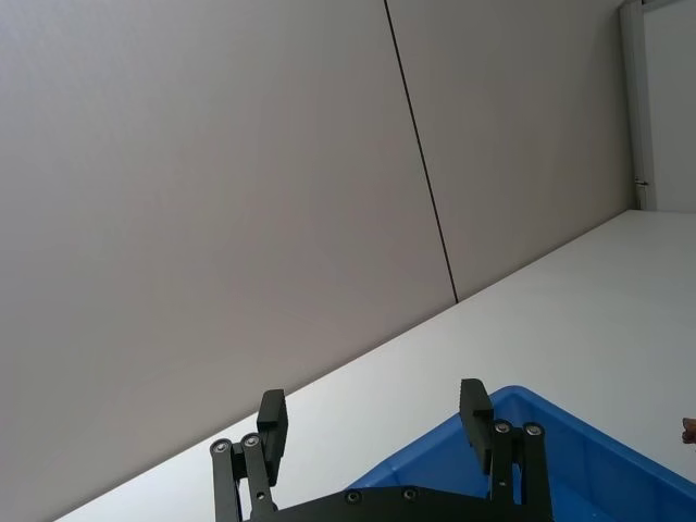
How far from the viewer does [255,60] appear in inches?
19.01

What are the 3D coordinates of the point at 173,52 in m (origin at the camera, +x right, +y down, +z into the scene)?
(-0.185, -0.212, 0.445)

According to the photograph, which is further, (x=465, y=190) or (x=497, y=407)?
(x=465, y=190)

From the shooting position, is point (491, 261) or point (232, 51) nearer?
point (232, 51)

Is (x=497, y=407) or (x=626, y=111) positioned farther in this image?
(x=626, y=111)

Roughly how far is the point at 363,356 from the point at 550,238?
1.310 feet

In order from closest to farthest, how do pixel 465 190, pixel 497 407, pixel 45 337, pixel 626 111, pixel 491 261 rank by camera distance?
pixel 497 407 → pixel 45 337 → pixel 465 190 → pixel 491 261 → pixel 626 111

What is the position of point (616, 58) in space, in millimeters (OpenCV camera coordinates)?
(463, -343, 739)

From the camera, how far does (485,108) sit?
25.02 inches

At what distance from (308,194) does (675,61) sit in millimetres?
622

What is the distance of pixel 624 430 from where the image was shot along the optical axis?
0.366m

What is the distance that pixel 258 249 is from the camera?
517mm

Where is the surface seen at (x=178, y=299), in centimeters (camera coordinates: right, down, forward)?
(-19.4, 5.0, 48.5)

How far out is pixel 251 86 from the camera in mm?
485

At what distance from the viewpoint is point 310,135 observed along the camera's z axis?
1.719 ft

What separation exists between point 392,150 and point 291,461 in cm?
39.7

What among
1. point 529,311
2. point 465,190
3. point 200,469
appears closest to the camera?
point 200,469

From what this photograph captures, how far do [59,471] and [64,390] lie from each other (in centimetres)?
9.0

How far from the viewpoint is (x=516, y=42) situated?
640 mm

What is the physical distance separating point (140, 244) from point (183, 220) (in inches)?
1.99

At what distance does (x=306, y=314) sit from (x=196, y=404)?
16.9 cm

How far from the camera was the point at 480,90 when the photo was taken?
0.626 m

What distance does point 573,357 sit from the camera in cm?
47.1
